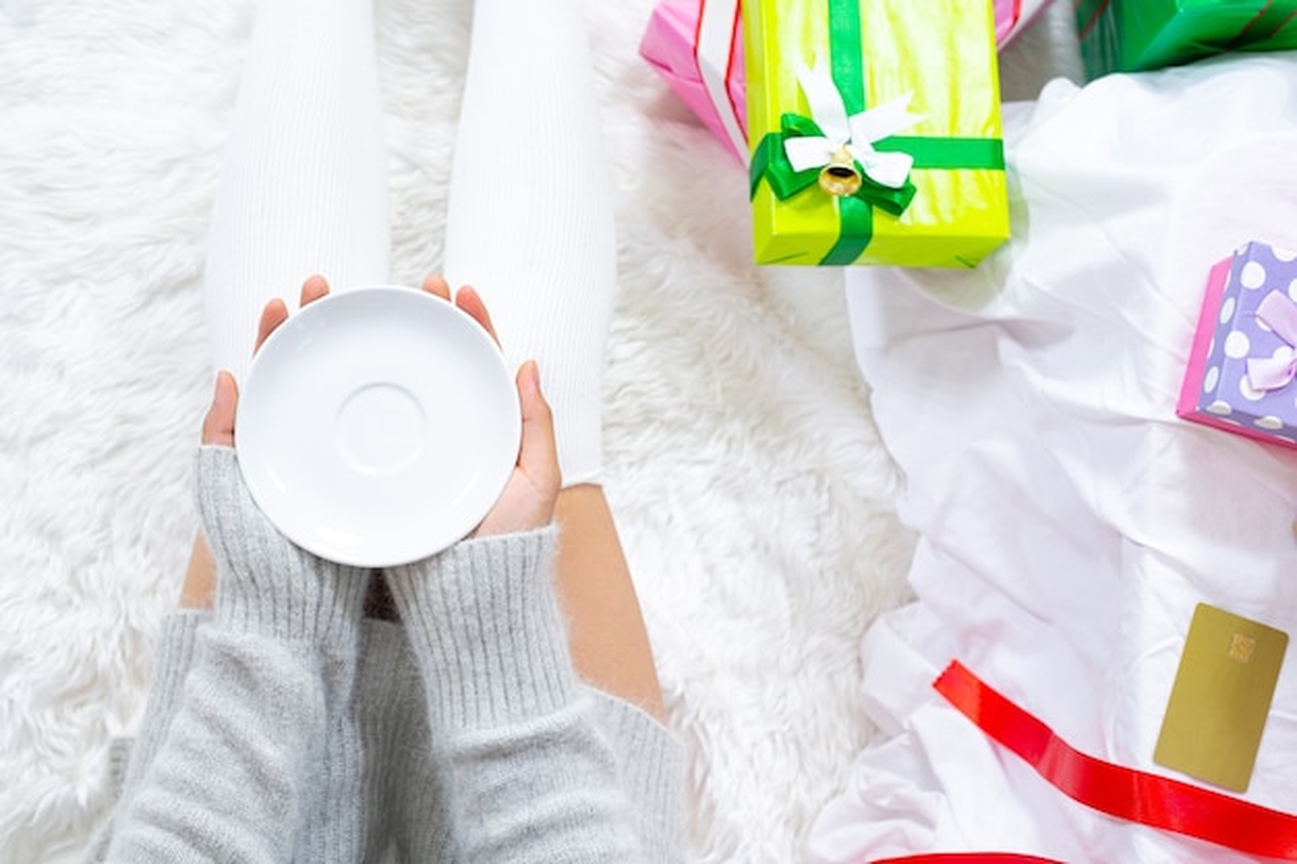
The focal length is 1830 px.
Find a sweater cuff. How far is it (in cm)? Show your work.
Position in the image: (487, 630)
Opposite edges: (467, 541), (508, 724)
Size in pixels = √((508 - 467)² + (724 - 541)²) = 188 px
Real size ≈ 9.1 cm
Depth = focal length × real size / size in pixels = 1830 × 9.1 / 188 = 88.6 cm
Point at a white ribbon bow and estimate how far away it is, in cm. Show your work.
Position in the image: (850, 131)
Opposite edges: (802, 92), (912, 162)
Size in pixels = √((912 - 802)² + (162 - 92)²) = 130 px
Real size ≈ 6.9 cm
Depth = focal length × real size / size in pixels = 1830 × 6.9 / 130 = 97.1 cm
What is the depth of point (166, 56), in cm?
109.6
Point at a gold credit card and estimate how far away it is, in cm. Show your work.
Position in the image: (1221, 699)
Opposite edges: (1202, 780), (1240, 618)
Size in pixels = √((1240 - 1202)² + (780 - 618)²) = 166 px
Real size ≈ 8.2 cm
Depth = focal length × real size / size in pixels = 1830 × 8.2 / 166 = 90.4 cm
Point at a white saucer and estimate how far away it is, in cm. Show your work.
Position in the image: (378, 425)
Opposite edges: (255, 500), (498, 351)
Size in pixels = √((498 - 255)² + (500 - 351)²) = 285 px
Real size ≈ 14.0 cm
Depth = focal length × real size / size in pixels = 1830 × 14.0 / 285 = 89.9 cm
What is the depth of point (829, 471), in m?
1.116
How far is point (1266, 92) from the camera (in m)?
0.960
